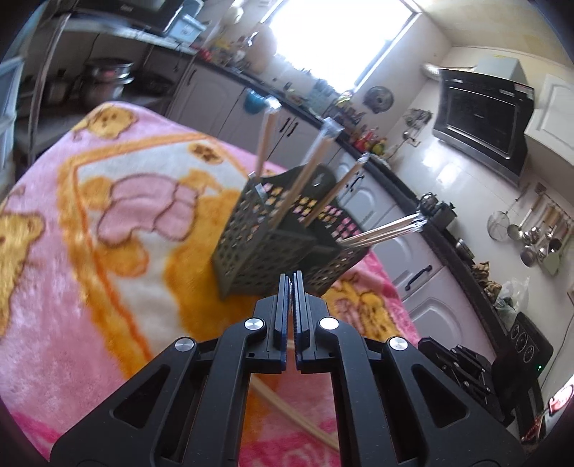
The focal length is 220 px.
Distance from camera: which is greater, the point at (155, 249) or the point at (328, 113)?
the point at (328, 113)
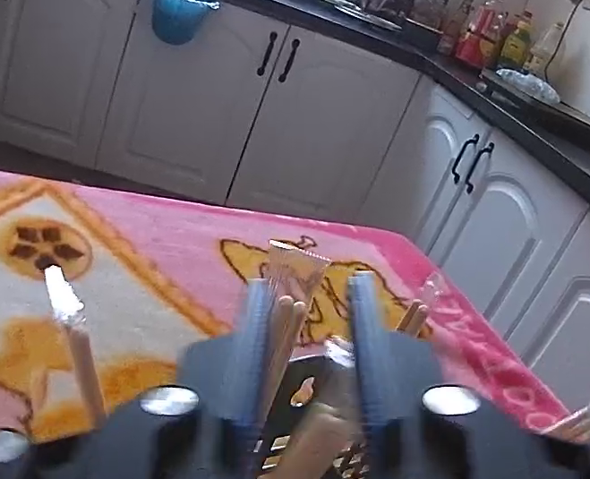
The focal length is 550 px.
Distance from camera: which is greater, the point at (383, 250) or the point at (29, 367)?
the point at (383, 250)
